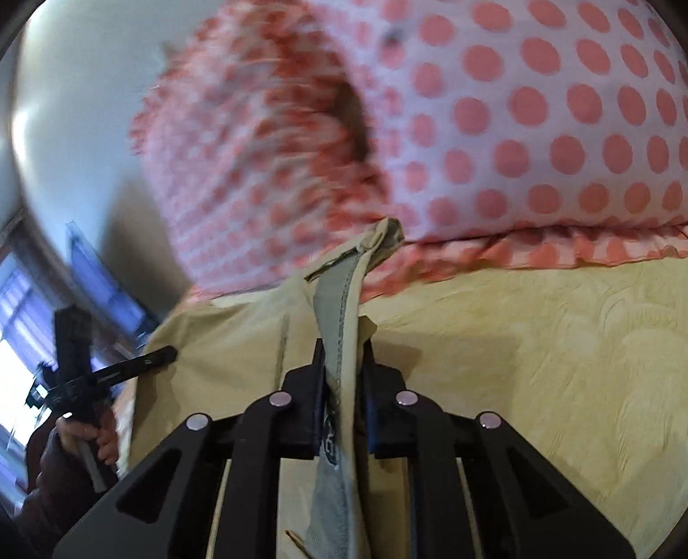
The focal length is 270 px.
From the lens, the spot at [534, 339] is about fourteen centimetres away.
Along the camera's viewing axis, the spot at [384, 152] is twenty-five centimetres out.
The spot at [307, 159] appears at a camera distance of twenty-nine centimetres.
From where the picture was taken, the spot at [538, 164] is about fourteen centimetres away.
